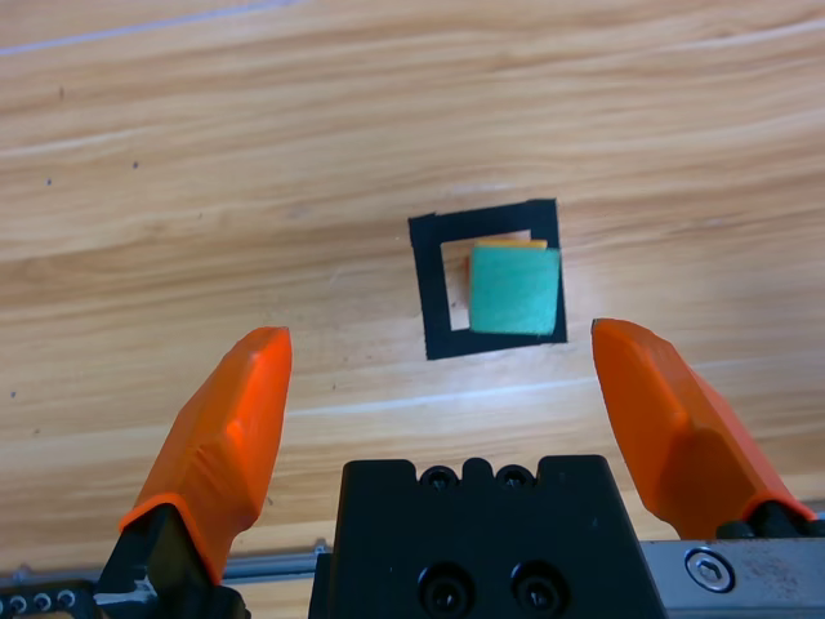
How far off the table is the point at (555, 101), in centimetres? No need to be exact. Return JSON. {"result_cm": 0}
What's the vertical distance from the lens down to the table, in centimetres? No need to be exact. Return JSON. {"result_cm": 36}
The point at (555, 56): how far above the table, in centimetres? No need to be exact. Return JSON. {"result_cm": 0}
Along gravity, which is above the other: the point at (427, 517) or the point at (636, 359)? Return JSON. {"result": "point at (427, 517)"}
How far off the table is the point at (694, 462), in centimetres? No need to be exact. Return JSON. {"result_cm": 27}
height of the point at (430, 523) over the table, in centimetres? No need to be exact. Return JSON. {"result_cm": 29}
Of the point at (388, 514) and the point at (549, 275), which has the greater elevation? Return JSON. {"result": "point at (388, 514)"}
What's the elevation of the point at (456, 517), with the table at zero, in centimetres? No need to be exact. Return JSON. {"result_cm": 29}
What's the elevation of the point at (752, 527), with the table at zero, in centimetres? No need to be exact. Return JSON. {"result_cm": 28}
